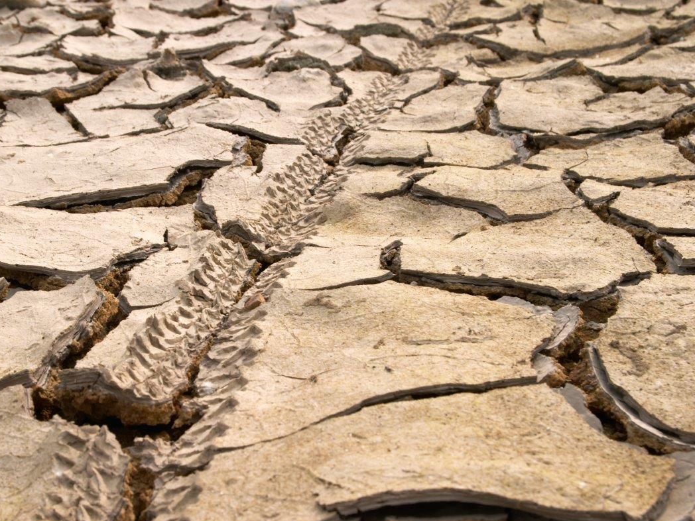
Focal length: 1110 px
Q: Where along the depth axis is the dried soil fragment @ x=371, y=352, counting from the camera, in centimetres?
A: It's 61.0cm away.
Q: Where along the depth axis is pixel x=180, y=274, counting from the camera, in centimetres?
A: It's 70.0cm away.
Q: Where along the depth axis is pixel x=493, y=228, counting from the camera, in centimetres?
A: It's 74.8cm away.
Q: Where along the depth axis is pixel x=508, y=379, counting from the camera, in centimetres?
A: It's 57.9cm away.
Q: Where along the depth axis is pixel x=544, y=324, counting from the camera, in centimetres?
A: It's 62.7cm away.
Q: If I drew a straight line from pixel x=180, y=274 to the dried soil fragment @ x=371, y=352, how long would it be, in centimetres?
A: About 15.0cm.
